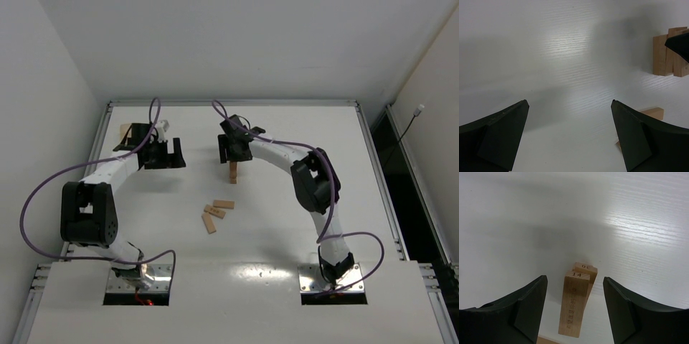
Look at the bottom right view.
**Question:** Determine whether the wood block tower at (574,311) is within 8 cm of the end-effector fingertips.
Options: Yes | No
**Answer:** Yes

